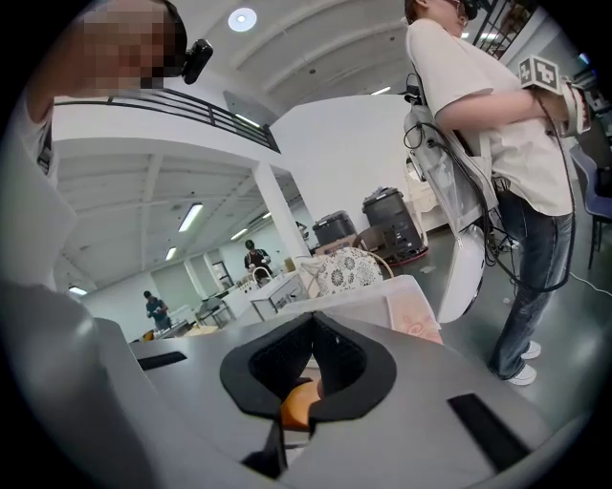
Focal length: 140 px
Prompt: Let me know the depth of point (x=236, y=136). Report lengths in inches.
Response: About 70.0 inches

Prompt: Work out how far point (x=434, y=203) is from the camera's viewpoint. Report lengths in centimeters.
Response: About 186.3 centimeters

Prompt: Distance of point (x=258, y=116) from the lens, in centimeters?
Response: About 345.2 centimeters

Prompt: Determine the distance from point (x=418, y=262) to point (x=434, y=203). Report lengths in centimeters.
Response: About 105.9 centimeters

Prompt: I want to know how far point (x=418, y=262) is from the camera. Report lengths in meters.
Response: About 1.678 meters

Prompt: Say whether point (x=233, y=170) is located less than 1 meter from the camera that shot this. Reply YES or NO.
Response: NO

